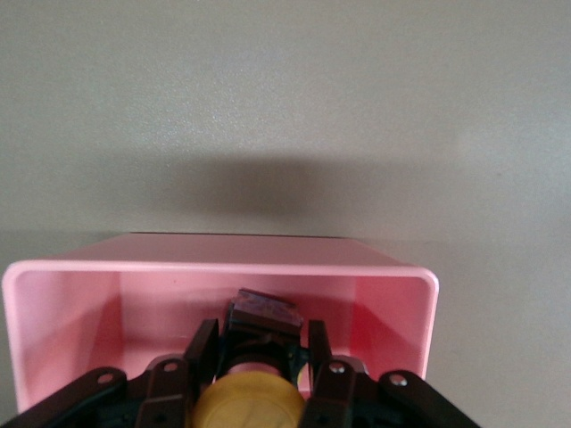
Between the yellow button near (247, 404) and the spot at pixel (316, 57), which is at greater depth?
The spot at pixel (316, 57)
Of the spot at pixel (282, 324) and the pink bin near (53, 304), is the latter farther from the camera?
No
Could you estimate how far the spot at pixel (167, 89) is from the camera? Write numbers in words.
Seventeen centimetres
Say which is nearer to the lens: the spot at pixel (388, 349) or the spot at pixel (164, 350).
The spot at pixel (388, 349)
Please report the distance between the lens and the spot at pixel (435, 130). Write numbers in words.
Nineteen centimetres
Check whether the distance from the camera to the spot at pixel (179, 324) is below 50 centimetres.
Yes
